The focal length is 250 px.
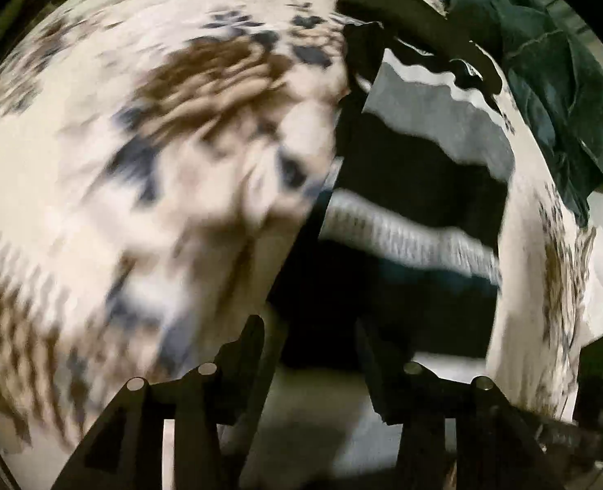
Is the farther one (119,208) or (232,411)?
(119,208)

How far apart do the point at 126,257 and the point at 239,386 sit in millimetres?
116

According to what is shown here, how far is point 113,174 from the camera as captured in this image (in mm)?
137

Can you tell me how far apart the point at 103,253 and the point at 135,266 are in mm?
27

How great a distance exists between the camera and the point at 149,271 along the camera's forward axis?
0.134 metres

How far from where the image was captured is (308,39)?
0.207 metres

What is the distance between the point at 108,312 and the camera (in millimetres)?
120

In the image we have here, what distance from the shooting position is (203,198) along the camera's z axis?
0.501 feet

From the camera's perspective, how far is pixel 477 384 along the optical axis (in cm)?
5.8

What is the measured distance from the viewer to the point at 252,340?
3.49 inches

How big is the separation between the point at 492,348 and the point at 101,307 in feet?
1.153

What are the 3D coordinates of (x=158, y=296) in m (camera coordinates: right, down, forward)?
(-0.086, 0.030, 0.133)

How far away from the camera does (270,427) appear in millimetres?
140

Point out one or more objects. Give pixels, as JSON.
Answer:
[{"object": "dark green garment", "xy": [559, 71]}, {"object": "striped knit garment", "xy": [421, 173]}]

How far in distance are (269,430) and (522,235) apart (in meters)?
0.374

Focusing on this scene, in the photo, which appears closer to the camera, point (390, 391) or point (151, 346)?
point (390, 391)

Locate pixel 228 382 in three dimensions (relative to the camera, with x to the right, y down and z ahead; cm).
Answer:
(-2.3, 4.3, 6.9)
